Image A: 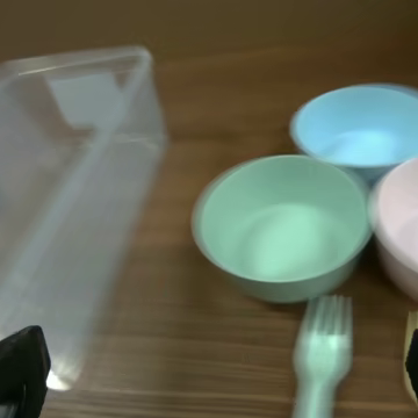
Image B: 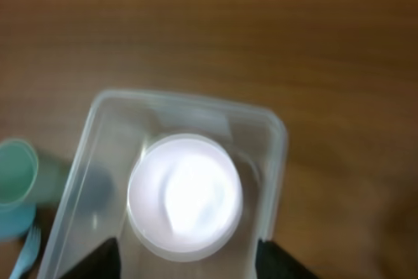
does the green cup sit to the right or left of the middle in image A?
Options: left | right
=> right
